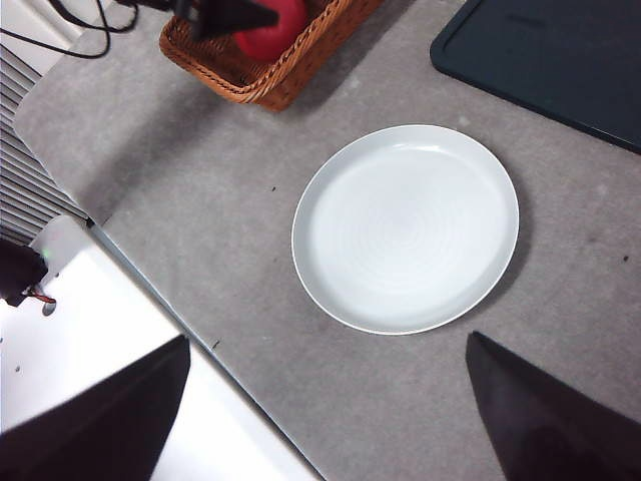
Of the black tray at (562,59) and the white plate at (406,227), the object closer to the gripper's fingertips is the white plate.
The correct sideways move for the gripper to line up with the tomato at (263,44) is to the left.
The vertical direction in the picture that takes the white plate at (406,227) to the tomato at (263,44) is up.
